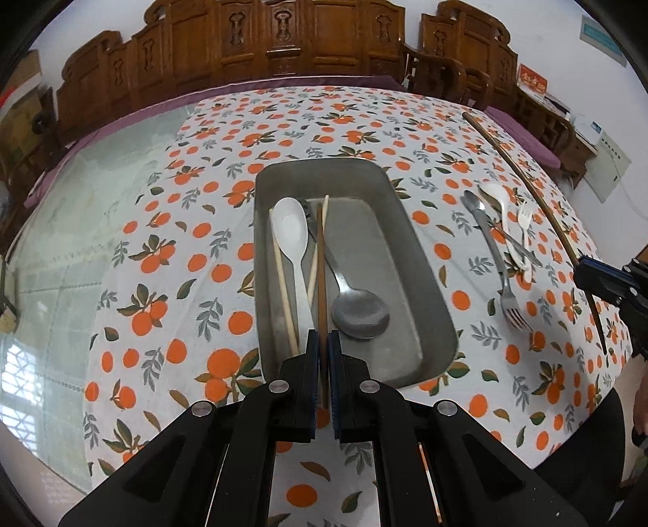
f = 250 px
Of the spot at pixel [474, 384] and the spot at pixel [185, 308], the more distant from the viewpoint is the spot at pixel [185, 308].
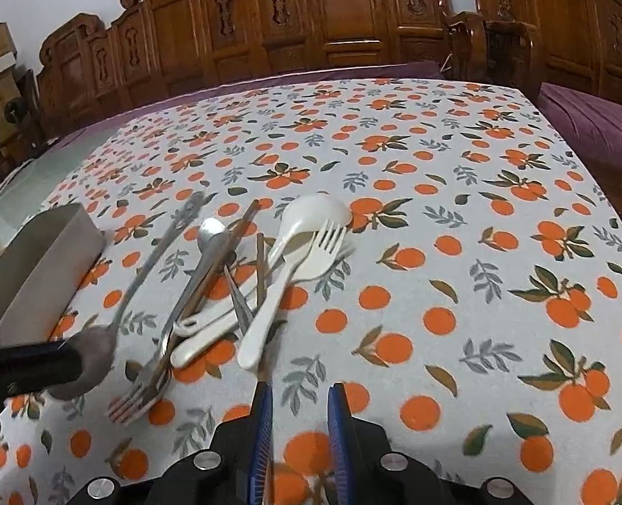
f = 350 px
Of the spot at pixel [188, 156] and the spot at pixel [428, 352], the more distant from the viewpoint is the spot at pixel [188, 156].
